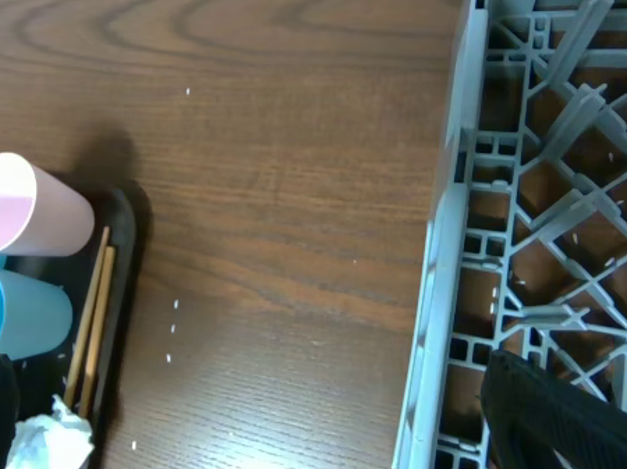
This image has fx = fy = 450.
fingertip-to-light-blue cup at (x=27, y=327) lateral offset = left by 16.8 cm
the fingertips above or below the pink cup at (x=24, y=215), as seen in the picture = below
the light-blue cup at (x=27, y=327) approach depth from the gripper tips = 19.8 cm
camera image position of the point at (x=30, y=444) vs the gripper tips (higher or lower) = lower
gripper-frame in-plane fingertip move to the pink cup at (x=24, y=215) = left by 18.0 cm, then down by 6.7 cm
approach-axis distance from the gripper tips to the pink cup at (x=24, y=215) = 25.0 cm
